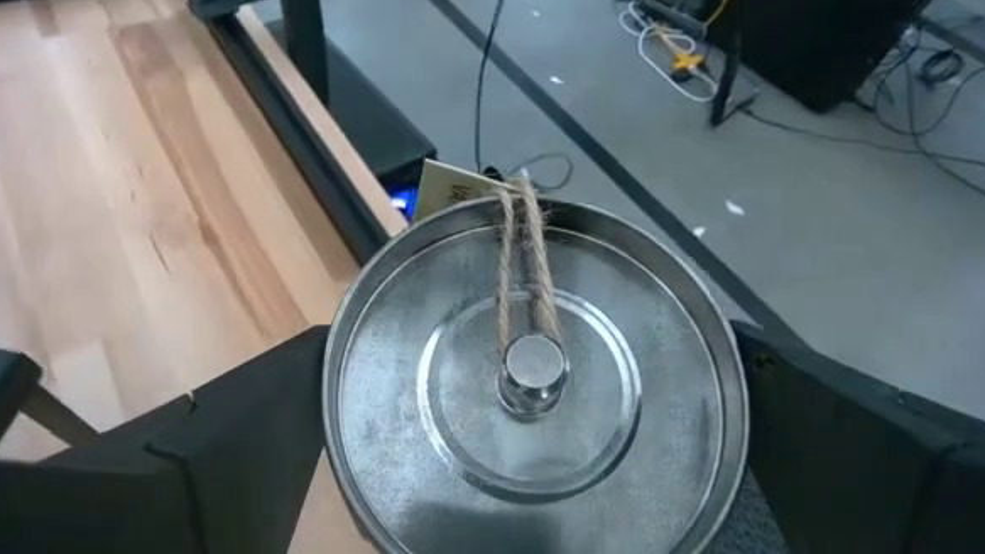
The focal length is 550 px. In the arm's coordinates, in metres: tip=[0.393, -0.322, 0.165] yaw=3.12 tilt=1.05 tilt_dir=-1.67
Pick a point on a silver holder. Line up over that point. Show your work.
Silver holder: at (534, 406)
Spot straight below the gripper: (528, 347)
Error right in the image ≈ 0.000 m
Error up in the image ≈ -0.014 m
Image right, in the arm's axes = (cos(yaw), sin(yaw)) = (cos(3.12), sin(3.12)) = (-1.000, 0.022)
Image up, in the arm's axes = (-sin(yaw), cos(yaw)) = (-0.022, -1.000)
Move = error right × image right + error up × image up = 0.000 × (-1.000, 0.022) + (-0.014) × (-0.022, -1.000) = (0.000, 0.014) m
New position = tip + move = (0.393, -0.322) + (0.000, 0.014) = (0.393, -0.308) m
Length of the move = √(0.000² + 0.014²) = 0.014 m
Lined up before moving (within 0.02 m)? 0.014 < 0.02, so yes
